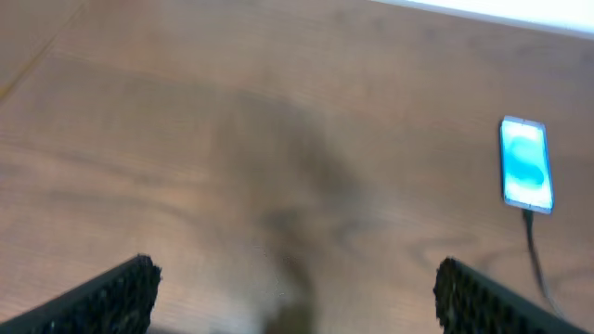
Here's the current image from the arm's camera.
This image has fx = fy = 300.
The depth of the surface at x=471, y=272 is 0.083 m.
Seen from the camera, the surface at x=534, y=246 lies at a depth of 0.436 m.
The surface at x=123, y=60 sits 0.559 m from the camera.
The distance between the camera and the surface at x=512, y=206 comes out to 0.463 m.
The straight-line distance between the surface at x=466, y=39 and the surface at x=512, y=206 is 0.370 m.
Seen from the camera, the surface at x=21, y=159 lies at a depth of 0.462 m.
